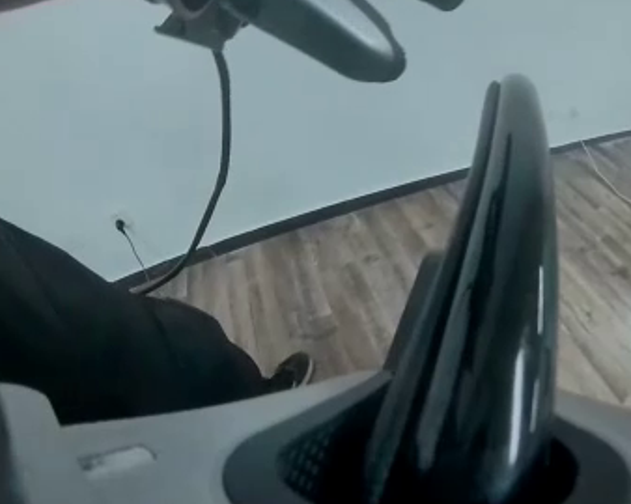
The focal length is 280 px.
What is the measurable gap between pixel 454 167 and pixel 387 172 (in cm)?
37.9

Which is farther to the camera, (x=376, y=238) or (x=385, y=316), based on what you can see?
(x=376, y=238)

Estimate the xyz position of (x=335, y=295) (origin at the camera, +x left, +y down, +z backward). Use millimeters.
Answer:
(-70, 167, -1093)

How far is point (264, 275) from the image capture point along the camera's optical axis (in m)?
1.226

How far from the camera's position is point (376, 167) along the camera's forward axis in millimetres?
1194

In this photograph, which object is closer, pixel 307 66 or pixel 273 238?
pixel 307 66

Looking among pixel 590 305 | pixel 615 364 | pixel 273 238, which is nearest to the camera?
pixel 615 364

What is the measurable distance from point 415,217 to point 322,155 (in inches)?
19.70

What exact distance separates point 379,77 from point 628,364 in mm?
1282

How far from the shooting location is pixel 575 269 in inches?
33.49

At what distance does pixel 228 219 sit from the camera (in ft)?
4.116

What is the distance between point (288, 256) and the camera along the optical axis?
1.255m

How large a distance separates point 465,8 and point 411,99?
407 millimetres

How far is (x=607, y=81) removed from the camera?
0.890 meters

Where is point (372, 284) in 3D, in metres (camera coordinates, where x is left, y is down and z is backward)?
(-0.213, 0.128, -1.083)

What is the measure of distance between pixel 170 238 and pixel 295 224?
0.545 m

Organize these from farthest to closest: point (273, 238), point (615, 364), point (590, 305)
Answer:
point (273, 238), point (590, 305), point (615, 364)

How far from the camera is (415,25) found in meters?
0.755

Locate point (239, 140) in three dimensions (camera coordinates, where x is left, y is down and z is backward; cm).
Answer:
(28.4, -38.3, -101.3)

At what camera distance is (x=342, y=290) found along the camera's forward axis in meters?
1.099

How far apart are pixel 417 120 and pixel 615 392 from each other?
133.4 cm

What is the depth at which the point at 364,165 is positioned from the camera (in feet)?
3.862

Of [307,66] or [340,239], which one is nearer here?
[307,66]
